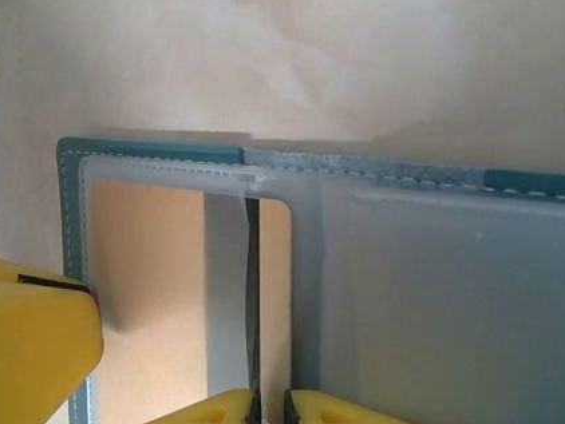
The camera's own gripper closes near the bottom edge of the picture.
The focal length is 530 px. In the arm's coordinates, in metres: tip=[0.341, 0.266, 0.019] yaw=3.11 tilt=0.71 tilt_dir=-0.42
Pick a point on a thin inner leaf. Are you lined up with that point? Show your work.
Thin inner leaf: pixel (226, 290)
Spot straight below the gripper: (277, 413)
Offset right in the image ≈ -0.013 m
Offset up in the image ≈ 0.021 m
Image right, in the arm's axes = (cos(yaw), sin(yaw)) = (cos(3.11), sin(3.11)) = (-1.000, 0.032)
Image up, in the arm's axes = (-sin(yaw), cos(yaw)) = (-0.032, -1.000)
Move = offset right × image right + offset up × image up = -0.013 × (-1.000, 0.032) + 0.021 × (-0.032, -1.000) = (0.012, -0.021) m
New position = tip + move = (0.341, 0.266) + (0.012, -0.021) = (0.353, 0.245) m
Distance to move = √(0.012² + (-0.021)²) = 0.024 m
Lined up (within 0.02 m)? 0.024 ≥ 0.02, so no
